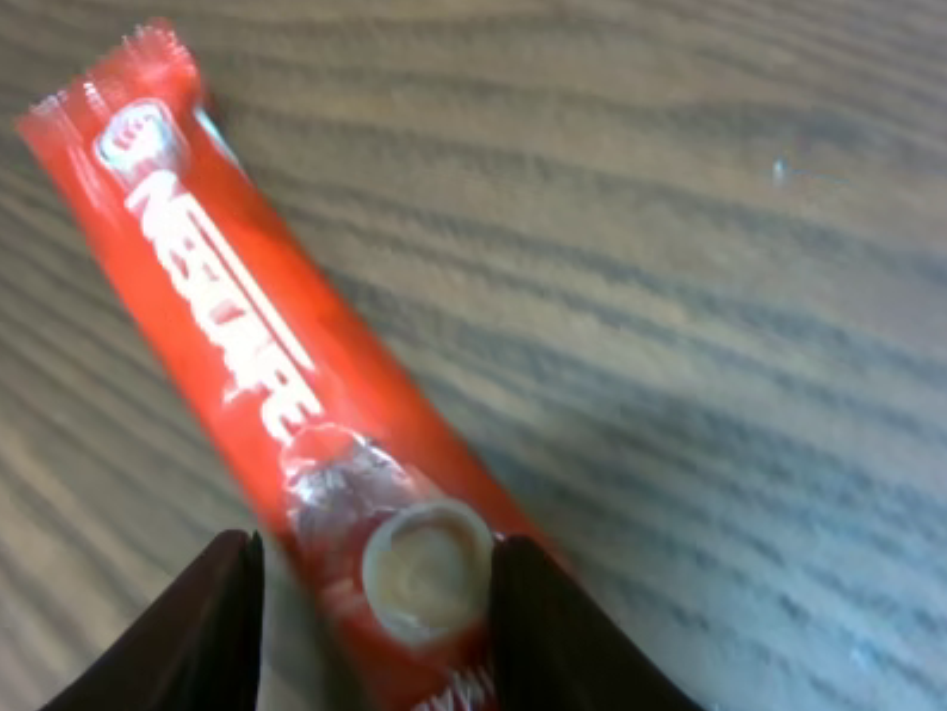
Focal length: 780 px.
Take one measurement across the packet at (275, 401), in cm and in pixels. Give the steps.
Physical span: about 2.8 cm
Opposite edges: (216, 440), (374, 338)
Span in pixels = sqrt((374 - 216)^2 + (440 - 338)^2) = 188 px
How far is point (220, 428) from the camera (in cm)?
11.3
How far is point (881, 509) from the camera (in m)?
0.10
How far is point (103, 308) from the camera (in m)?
0.14
